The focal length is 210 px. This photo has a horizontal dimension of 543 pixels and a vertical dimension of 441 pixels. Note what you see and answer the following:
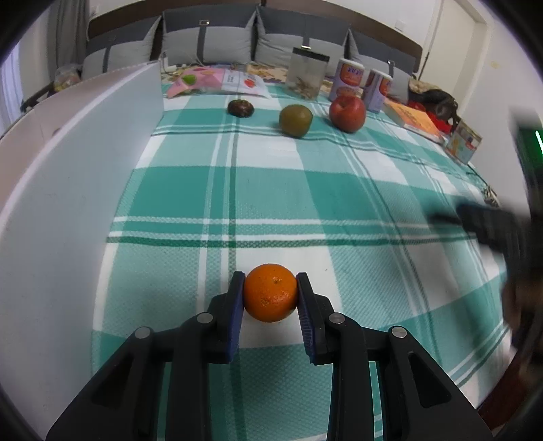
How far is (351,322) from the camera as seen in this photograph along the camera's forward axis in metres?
0.071

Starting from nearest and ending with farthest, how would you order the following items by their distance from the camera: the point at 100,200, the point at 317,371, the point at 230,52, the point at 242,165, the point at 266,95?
the point at 317,371
the point at 100,200
the point at 242,165
the point at 266,95
the point at 230,52

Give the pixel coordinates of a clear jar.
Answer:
(307, 73)

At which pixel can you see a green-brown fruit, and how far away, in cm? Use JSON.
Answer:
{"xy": [295, 120], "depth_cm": 25.5}

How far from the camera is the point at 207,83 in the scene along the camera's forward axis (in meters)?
0.339

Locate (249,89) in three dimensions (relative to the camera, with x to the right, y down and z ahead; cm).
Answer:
(-3.7, -26.8, 35.5)

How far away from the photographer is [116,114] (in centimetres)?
14.0

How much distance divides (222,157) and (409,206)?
0.241m

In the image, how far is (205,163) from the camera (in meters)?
0.218

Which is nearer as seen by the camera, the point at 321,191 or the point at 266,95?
the point at 321,191

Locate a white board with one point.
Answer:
[68,190]

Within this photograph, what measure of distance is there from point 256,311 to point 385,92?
0.576 metres

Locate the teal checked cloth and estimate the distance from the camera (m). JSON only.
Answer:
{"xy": [339, 196], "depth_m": 0.213}

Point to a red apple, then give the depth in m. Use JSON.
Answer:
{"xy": [347, 113], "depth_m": 0.288}

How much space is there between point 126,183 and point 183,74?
313 mm

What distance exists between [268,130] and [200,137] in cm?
9.7

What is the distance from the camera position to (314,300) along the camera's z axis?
8.8 cm

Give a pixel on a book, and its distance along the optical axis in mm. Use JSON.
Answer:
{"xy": [415, 120], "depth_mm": 453}

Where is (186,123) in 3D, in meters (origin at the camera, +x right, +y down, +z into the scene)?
(-0.123, -0.152, 0.272)

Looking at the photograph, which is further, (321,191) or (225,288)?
(321,191)

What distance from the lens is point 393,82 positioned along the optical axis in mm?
974

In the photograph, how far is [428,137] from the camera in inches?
17.27

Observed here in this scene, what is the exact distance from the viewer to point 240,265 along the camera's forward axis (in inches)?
5.97
